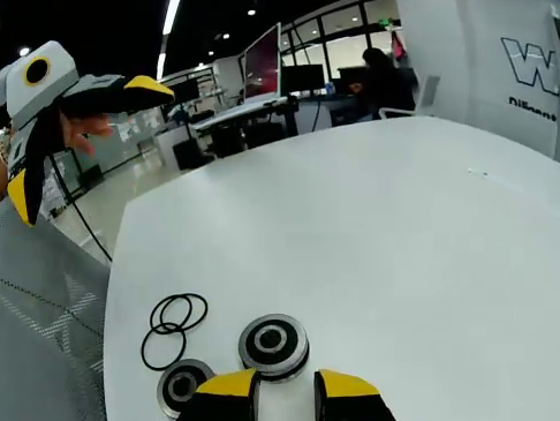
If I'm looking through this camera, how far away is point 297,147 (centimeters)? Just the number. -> 56.2
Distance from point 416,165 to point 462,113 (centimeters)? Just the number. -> 156.5
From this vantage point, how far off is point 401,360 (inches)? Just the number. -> 4.5
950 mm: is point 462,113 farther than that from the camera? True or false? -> True.
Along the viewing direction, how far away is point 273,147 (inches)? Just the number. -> 23.7
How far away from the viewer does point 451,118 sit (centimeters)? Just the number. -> 140.0
